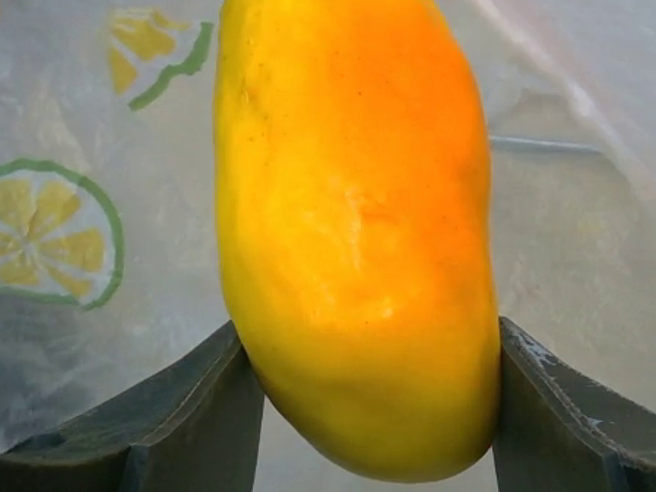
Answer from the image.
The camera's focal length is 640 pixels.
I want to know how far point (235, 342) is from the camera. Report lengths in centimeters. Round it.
Approximately 12 centimeters.
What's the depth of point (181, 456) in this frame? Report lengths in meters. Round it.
0.09 meters from the camera.
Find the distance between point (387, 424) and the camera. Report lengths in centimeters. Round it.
I'd estimate 10 centimeters.
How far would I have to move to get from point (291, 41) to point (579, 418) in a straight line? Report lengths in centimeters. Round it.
7 centimeters
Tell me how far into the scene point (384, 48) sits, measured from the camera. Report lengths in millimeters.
107 millimeters from the camera.
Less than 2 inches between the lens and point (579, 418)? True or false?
False.
